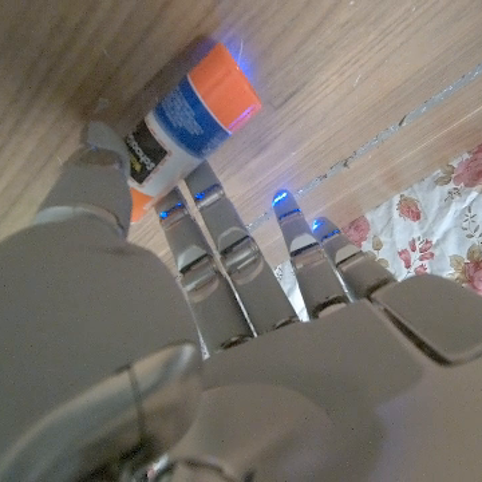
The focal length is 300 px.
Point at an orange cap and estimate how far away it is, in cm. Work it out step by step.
Location: (218, 79)
Endpoints: (205, 102), (243, 75)
Span in pixels = sqrt((243 - 205)^2 + (102 - 75)^2) = 47 px
True span: about 1.6 cm
Distance from the camera = focal length * true span / span in pixels = 300 * 1.6 / 47 = 10.2 cm
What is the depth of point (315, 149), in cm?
24.6
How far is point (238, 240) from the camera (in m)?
0.13
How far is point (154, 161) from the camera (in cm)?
12.0
